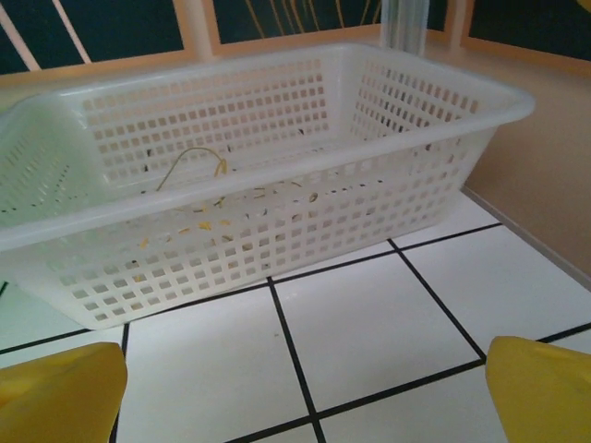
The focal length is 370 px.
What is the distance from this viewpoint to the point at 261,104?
403 millimetres

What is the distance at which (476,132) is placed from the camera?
219 millimetres

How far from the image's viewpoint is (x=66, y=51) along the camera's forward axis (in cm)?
39.8

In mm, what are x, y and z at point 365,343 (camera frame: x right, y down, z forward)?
(41, 70, 215)

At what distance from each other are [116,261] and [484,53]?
383mm

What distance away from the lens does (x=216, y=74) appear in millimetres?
375

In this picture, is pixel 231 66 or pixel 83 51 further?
pixel 83 51

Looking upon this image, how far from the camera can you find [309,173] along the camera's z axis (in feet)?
0.597

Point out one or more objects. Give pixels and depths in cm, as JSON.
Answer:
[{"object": "white basket", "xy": [278, 222], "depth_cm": 21.0}]

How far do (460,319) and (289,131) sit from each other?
0.928 feet

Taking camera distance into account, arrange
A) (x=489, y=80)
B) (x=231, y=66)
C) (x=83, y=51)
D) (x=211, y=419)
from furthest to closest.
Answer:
(x=83, y=51) → (x=231, y=66) → (x=489, y=80) → (x=211, y=419)

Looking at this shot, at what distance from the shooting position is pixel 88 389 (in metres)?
0.078

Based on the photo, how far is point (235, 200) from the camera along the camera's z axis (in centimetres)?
18.2

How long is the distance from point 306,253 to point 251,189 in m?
0.087

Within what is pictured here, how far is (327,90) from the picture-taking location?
41.8cm

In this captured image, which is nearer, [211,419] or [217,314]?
[211,419]

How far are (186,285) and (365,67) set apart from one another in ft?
0.969

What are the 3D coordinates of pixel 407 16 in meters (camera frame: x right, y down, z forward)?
(0.138, -0.257, 0.444)
